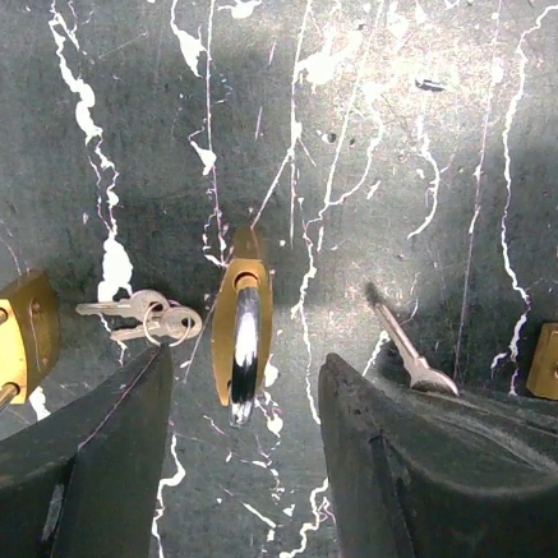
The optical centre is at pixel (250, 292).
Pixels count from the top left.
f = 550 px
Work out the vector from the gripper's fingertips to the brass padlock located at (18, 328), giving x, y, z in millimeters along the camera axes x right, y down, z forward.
(-70, -6, 23)
